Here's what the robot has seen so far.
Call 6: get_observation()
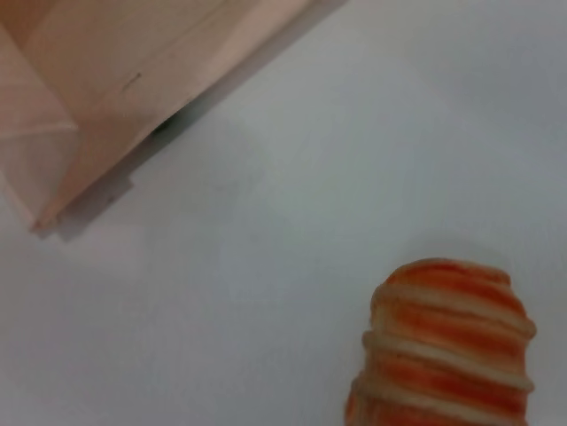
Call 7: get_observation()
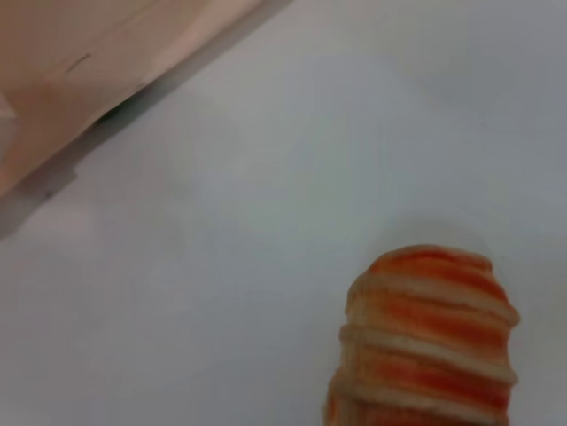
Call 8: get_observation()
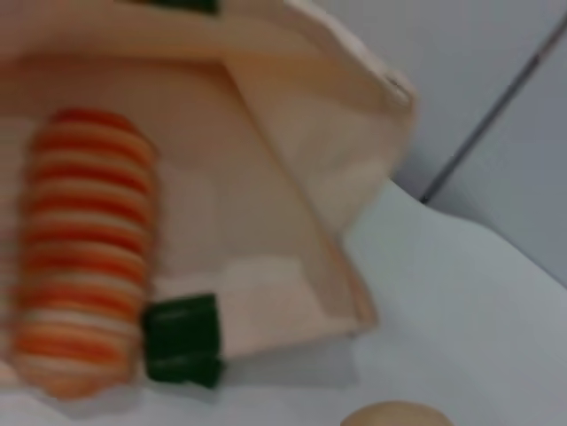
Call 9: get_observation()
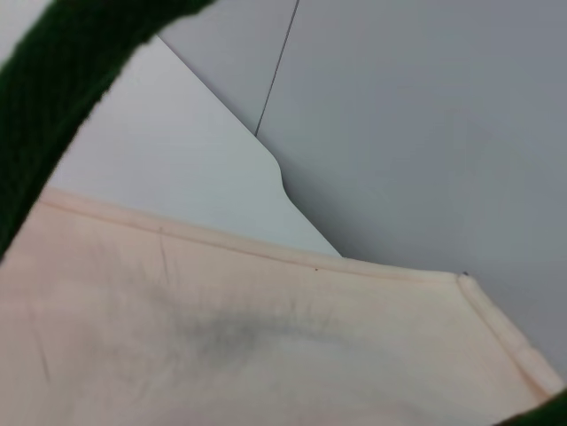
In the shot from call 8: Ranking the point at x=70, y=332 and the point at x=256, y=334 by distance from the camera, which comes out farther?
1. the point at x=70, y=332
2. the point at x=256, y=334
2. the point at x=256, y=334
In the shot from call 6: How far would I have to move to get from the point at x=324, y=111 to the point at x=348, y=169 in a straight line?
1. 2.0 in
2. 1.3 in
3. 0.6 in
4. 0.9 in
2. 1.3 in
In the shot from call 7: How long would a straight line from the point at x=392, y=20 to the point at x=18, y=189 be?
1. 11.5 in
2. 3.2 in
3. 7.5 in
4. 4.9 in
3. 7.5 in
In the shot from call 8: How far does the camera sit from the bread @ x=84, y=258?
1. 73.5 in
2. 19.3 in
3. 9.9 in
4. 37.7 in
3. 9.9 in
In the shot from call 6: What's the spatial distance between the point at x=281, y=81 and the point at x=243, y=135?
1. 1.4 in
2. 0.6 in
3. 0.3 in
1. 1.4 in
